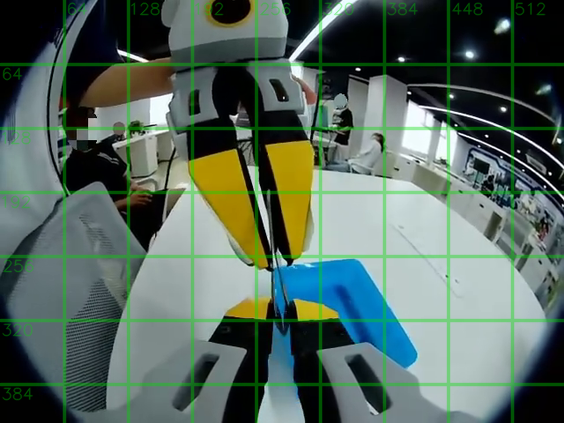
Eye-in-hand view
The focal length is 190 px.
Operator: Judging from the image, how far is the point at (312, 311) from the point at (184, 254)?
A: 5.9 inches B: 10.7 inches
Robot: B
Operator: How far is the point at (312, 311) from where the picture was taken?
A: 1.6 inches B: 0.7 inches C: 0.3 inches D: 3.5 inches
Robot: D
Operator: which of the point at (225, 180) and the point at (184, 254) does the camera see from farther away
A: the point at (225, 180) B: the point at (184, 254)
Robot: B
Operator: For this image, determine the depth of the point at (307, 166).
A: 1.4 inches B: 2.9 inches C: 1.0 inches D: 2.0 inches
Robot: B
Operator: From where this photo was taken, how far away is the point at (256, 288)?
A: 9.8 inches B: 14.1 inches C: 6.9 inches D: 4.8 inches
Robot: A
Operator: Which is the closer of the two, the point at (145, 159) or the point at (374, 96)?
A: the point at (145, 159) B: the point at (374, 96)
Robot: A
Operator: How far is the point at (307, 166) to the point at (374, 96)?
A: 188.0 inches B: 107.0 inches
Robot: A
